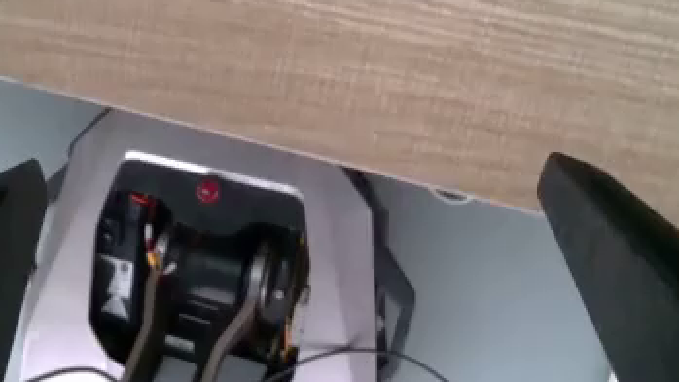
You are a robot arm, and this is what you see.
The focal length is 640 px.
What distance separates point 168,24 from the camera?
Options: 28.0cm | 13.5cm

28.0cm

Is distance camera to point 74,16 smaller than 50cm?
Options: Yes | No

Yes

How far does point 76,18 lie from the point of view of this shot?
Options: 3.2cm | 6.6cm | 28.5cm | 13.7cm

28.5cm

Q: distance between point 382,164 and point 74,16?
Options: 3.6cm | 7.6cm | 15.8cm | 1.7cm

15.8cm

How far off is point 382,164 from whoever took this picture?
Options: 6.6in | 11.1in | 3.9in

11.1in

